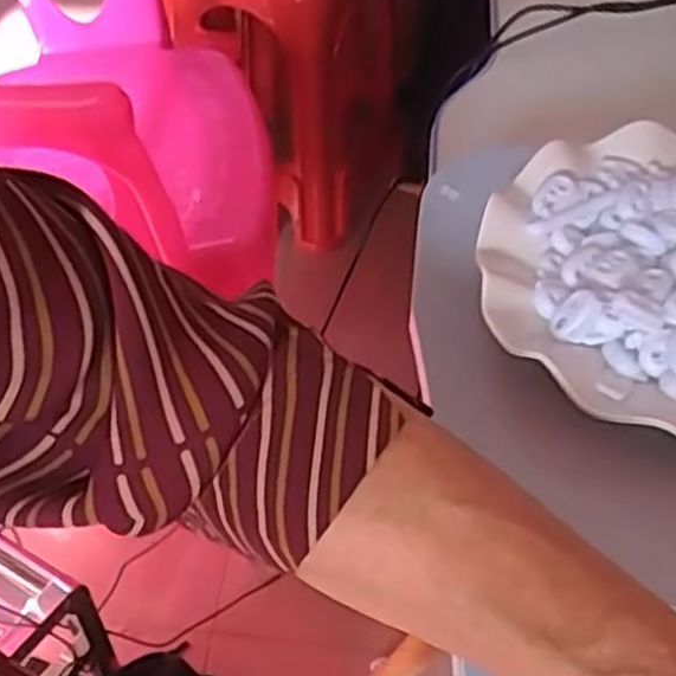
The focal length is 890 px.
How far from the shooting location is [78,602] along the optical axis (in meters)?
0.86

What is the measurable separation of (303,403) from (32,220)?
93 mm

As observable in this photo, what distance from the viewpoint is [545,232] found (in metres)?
0.40

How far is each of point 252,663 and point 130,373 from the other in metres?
0.86

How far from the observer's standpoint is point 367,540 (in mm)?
249

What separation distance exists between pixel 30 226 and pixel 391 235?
162.2cm

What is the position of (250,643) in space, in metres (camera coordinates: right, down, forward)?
(-0.108, 0.375, 1.045)

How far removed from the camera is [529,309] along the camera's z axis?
0.37 meters

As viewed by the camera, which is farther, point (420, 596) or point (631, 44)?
point (631, 44)

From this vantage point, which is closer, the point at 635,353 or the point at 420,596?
the point at 420,596

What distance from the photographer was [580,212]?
402mm

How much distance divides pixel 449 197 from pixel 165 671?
0.76 metres

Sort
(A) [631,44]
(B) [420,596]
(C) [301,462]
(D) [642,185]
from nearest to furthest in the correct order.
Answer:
1. (B) [420,596]
2. (C) [301,462]
3. (D) [642,185]
4. (A) [631,44]

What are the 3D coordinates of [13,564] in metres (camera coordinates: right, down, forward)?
(-0.339, 0.236, 0.893)

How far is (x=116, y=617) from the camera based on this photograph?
1032 mm

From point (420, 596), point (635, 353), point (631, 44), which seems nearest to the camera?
point (420, 596)

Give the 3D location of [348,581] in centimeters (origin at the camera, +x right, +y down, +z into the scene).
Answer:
(0.3, 7.3, 25.6)

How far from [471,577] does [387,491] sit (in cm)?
3.4

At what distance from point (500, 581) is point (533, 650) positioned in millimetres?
21

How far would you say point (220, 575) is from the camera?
1093mm

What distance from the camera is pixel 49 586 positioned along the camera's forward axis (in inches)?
34.61

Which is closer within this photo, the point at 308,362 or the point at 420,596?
the point at 420,596

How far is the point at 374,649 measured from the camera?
3.402 ft
